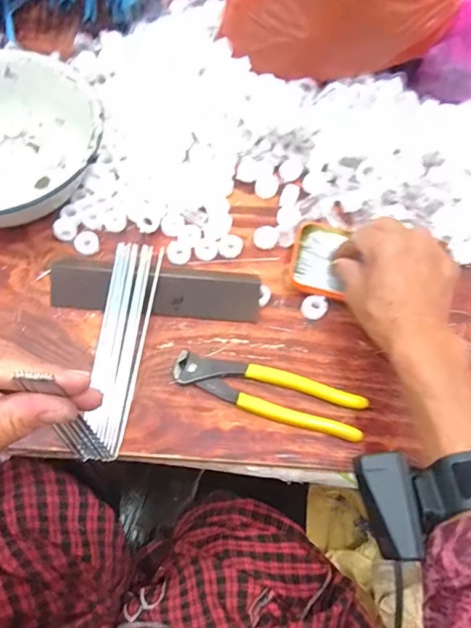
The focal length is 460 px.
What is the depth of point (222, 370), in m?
0.398
